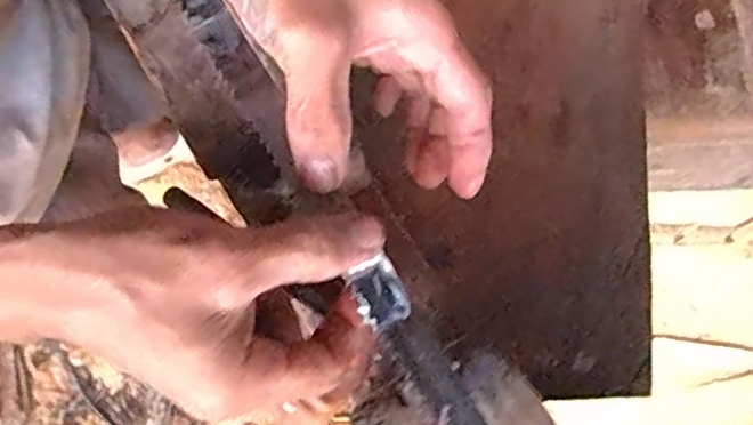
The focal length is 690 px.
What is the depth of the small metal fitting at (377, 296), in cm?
28.3
